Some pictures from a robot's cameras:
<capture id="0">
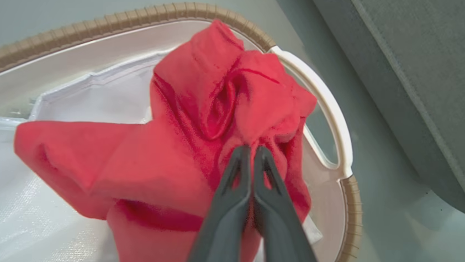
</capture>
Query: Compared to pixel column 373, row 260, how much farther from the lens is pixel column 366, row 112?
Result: about 5.8 centimeters
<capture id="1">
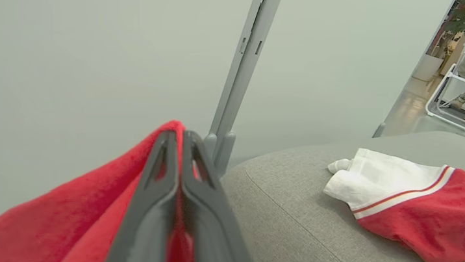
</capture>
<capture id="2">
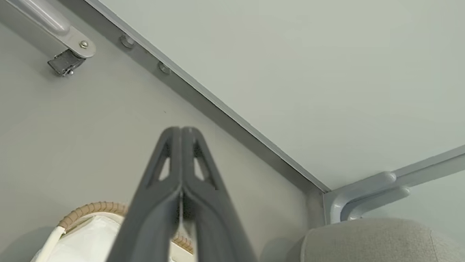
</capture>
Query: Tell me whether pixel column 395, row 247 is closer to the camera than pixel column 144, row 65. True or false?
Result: true
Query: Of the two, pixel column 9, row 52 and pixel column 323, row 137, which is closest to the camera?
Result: pixel column 9, row 52
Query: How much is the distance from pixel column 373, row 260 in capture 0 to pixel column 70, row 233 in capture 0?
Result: about 38.0 centimeters
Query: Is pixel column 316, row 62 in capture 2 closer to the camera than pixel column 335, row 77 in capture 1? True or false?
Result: true
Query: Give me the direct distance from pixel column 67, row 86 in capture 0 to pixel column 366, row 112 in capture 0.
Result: about 40.4 centimeters
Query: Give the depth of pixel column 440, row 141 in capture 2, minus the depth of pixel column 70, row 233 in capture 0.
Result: 55.3 centimeters
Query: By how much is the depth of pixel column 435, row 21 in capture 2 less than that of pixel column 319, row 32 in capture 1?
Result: 32.0 centimeters
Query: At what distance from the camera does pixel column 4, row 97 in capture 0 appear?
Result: about 17.2 centimeters
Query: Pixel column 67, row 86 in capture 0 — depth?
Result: about 19.6 centimeters
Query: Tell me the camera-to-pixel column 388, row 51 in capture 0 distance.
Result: about 29.2 centimeters
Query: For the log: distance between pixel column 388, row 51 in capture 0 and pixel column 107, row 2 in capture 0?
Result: about 34.0 centimeters
